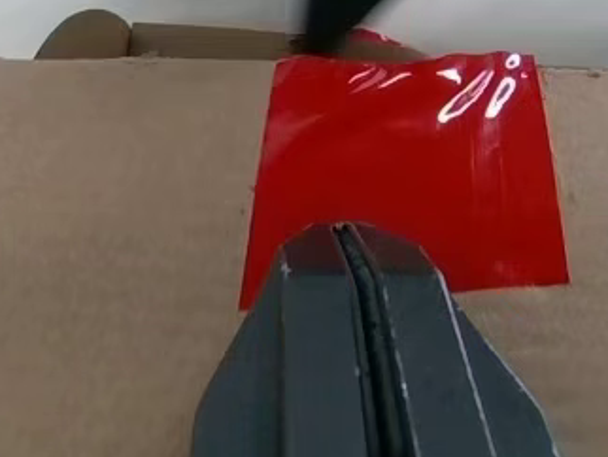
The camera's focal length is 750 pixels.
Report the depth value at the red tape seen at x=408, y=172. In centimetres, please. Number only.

11.5

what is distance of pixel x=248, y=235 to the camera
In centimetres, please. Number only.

11.0

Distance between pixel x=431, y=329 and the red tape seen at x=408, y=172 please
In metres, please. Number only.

0.050

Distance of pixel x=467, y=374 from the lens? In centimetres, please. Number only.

6.6

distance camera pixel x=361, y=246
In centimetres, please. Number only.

8.4

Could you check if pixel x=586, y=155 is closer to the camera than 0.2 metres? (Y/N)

Y.

